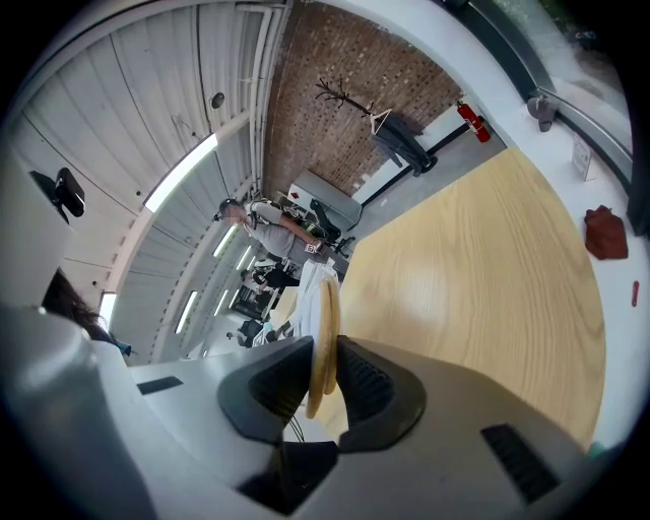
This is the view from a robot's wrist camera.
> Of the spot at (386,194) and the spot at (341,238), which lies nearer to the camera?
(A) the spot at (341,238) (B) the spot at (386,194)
B
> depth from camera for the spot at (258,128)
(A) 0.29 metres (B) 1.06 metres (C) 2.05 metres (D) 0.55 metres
C
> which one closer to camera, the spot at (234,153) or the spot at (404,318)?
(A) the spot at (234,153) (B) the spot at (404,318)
B
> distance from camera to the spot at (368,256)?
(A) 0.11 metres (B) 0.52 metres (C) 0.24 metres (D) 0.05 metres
B
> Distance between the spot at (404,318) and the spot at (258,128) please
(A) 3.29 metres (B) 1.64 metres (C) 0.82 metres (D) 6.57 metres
A
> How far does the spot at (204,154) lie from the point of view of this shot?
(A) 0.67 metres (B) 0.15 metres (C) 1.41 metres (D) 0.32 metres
C
